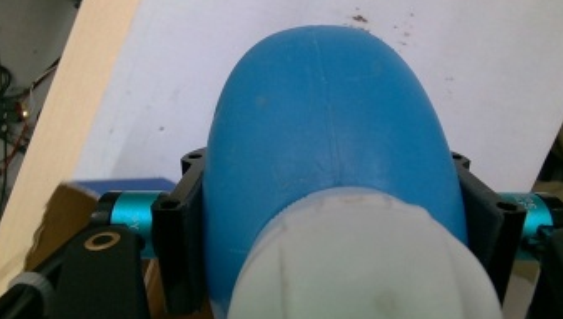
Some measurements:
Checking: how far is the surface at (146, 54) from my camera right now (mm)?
451
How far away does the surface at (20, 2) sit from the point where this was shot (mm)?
1309
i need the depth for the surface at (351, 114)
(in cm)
8.4
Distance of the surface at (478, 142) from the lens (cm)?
38.3
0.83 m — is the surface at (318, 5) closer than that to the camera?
yes
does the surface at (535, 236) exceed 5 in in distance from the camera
no
